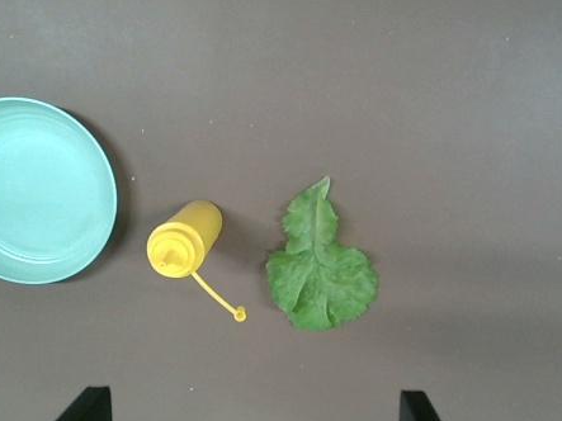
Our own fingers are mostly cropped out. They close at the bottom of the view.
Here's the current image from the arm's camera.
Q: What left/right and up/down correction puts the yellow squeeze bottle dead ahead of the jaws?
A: About 0.078 m left and 0.014 m up.
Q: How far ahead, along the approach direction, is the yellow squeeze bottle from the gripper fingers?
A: The yellow squeeze bottle: 0.232 m.
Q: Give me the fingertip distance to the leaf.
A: Around 0.380 m, I'd say.
